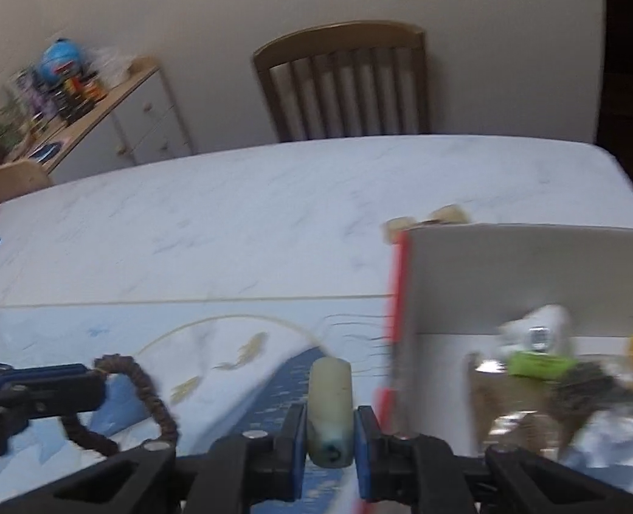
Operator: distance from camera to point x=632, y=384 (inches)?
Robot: 9.0 inches
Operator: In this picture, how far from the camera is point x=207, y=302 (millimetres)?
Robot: 443 millimetres
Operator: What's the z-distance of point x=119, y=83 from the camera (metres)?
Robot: 1.163 metres
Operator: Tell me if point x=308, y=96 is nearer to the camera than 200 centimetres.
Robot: yep
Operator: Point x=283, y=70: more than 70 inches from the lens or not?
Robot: nope
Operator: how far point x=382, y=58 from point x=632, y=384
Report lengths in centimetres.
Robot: 107.5 centimetres
